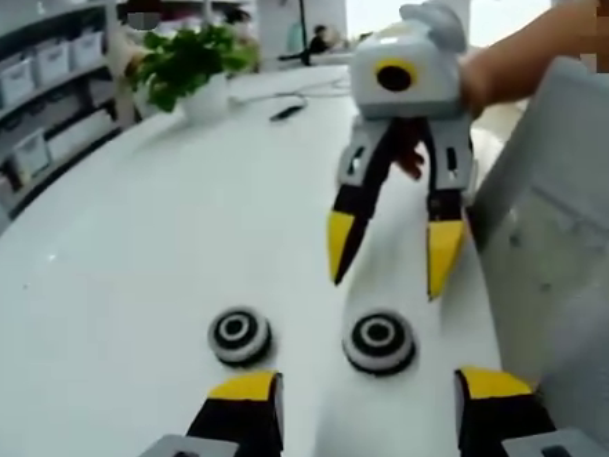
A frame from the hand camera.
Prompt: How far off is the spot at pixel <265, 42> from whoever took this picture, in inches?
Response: 153.8

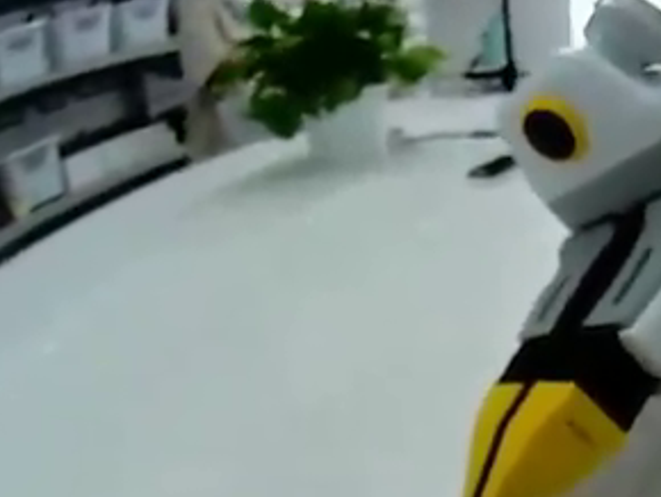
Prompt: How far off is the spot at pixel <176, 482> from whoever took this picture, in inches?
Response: 8.4

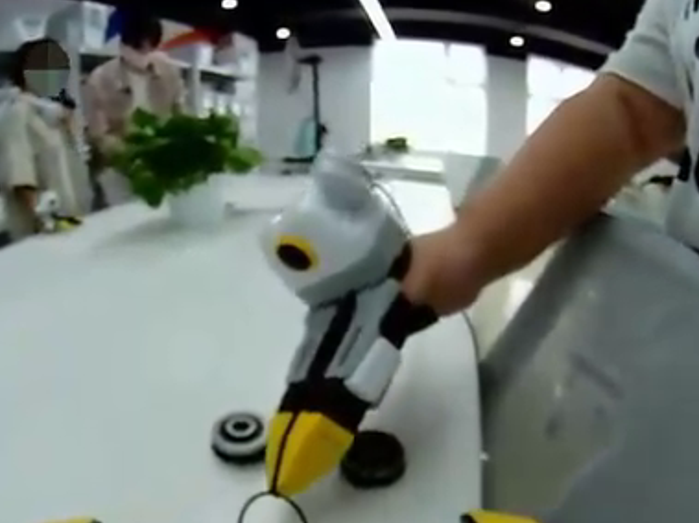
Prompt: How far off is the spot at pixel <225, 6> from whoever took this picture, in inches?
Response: 152.8

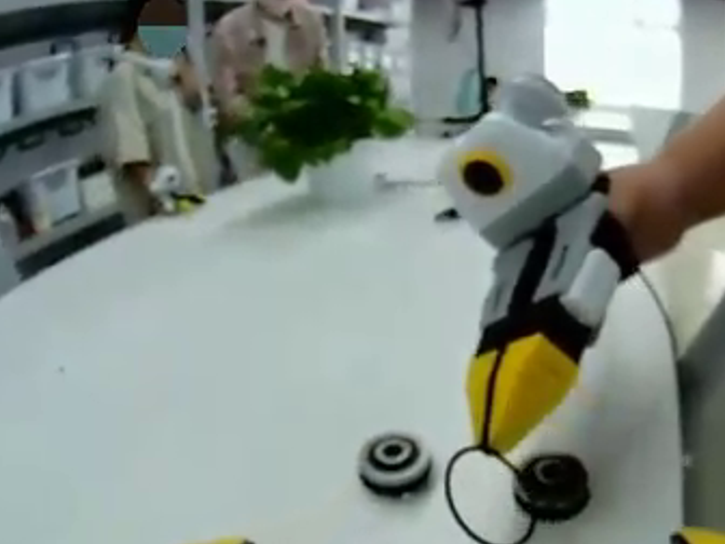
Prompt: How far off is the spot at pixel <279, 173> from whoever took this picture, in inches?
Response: 35.0

